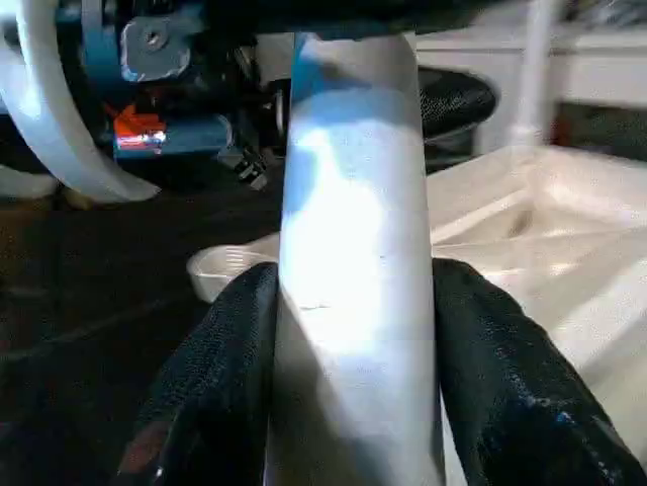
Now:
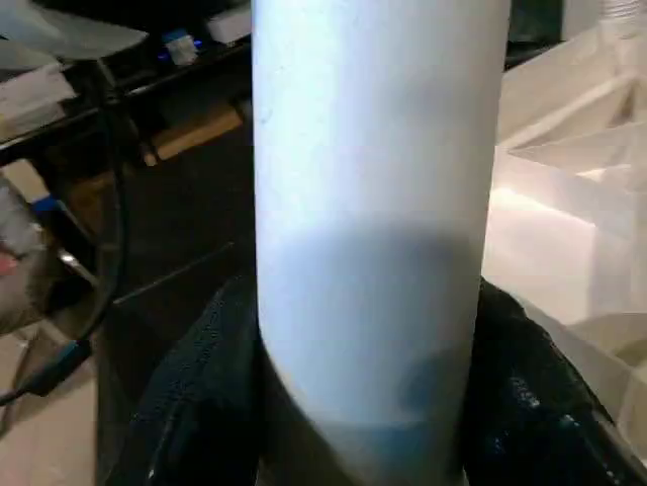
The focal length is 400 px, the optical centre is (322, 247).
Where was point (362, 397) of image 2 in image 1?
out of view
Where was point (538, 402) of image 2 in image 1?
on the gripper
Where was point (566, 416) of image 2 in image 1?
on the gripper
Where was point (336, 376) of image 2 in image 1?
out of view
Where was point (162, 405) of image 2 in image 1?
on the gripper
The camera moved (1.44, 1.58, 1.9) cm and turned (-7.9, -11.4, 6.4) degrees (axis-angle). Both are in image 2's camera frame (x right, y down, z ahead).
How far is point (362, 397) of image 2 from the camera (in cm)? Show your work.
Same point in image 1: out of view, so can't triangulate
Estimated depth ≈ 6.7 cm
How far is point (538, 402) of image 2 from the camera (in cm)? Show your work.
Same point in image 1: it moves with the camera, so can't triangulate
Estimated depth ≈ 6.1 cm
